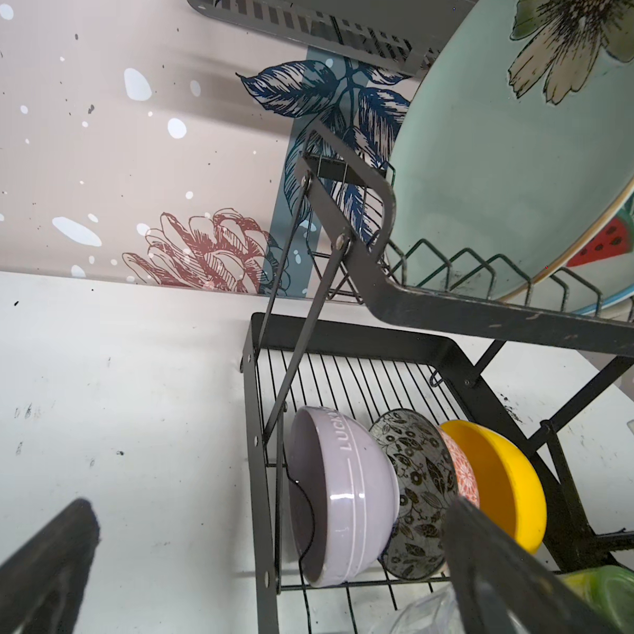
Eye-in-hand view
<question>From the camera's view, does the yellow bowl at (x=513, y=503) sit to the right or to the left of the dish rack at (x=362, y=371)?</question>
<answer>Right</answer>
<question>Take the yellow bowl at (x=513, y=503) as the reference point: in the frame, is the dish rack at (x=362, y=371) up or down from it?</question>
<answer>Up</answer>
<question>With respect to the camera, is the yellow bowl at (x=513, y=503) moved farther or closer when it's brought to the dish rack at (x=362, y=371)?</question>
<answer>Farther</answer>
